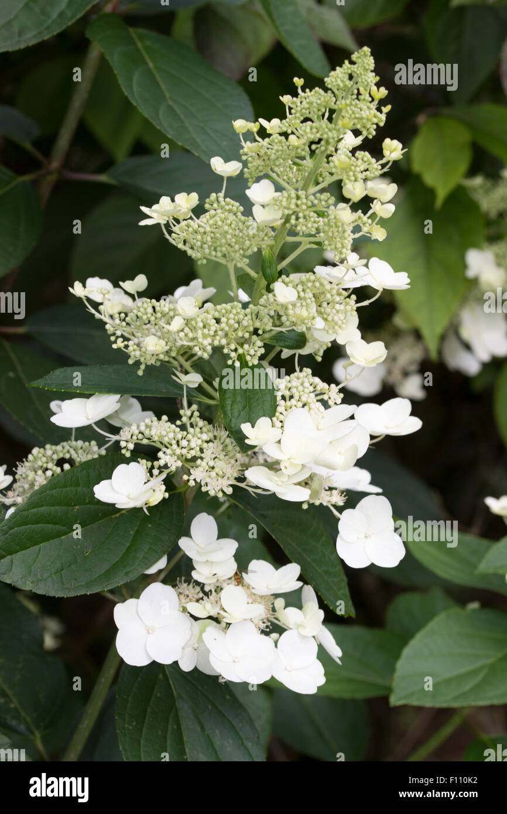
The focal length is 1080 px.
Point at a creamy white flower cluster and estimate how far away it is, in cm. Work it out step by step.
Location: (227, 619)
Endpoints: (118, 604), (339, 648)
Size in pixels = √((339 − 118)² + (648 − 604)²) = 225 px
Physical size ≈ 8.2 cm
Distance from the camera = focal length × physical size / size in pixels = 1080 × 8.2 / 225 = 39.4 cm
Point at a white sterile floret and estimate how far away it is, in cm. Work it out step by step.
Location: (151, 626)
Endpoints: (137, 666), (167, 585)
Size in pixels = √((167 − 137)² + (666 − 585)²) = 86 px
Physical size ≈ 3.1 cm
Distance from the camera = focal length × physical size / size in pixels = 1080 × 3.1 / 86 = 38.9 cm
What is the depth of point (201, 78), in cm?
52.5
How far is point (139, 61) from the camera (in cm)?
51.5
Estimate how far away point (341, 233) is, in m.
0.387
